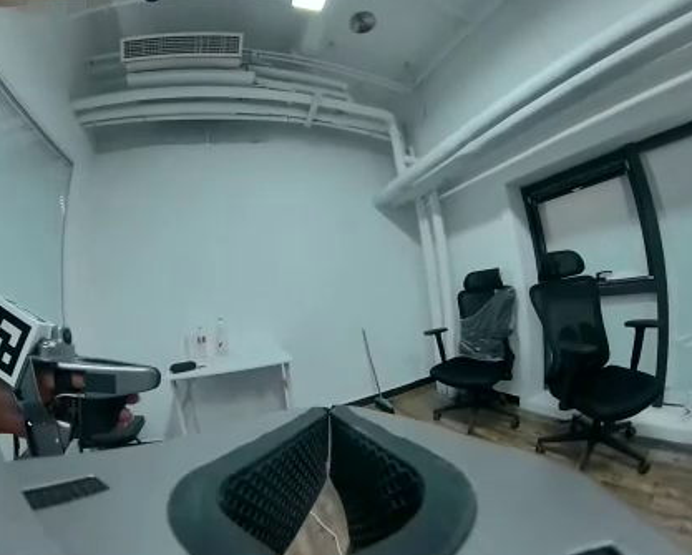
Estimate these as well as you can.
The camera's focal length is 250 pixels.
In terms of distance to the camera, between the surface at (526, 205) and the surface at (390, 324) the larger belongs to the surface at (390, 324).
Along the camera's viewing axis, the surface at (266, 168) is 2.24m out.
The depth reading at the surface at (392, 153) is 2.91m.
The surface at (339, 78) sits 2.20m from the camera.
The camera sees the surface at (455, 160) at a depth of 1.81m.
